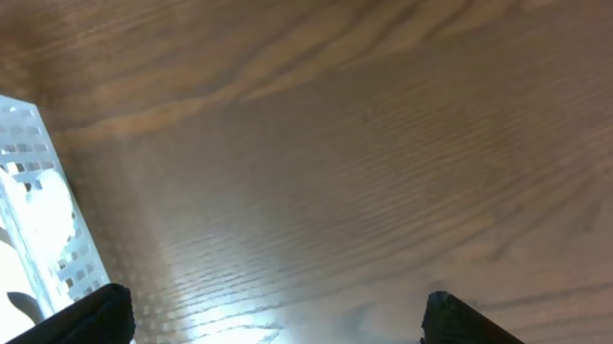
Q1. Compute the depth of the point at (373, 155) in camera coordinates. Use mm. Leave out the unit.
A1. 317

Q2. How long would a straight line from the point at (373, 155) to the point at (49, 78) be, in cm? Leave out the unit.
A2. 25.4

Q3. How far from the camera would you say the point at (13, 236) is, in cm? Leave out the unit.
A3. 21.7

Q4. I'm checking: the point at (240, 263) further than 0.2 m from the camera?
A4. Yes.

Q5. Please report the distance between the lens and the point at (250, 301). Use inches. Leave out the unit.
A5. 12.6

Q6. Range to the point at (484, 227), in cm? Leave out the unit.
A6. 32.8

